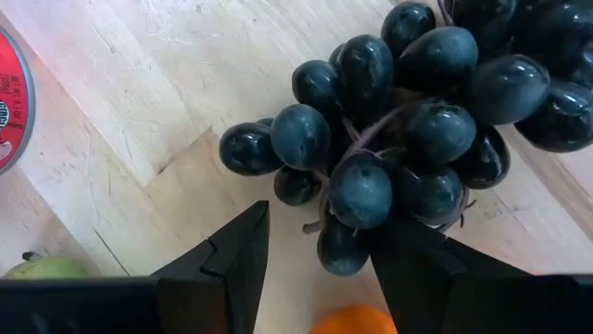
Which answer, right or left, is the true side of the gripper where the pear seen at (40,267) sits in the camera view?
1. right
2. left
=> 2
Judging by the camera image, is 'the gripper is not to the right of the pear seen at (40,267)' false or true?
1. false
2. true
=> 1
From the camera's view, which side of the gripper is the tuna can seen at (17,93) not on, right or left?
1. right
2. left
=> 1
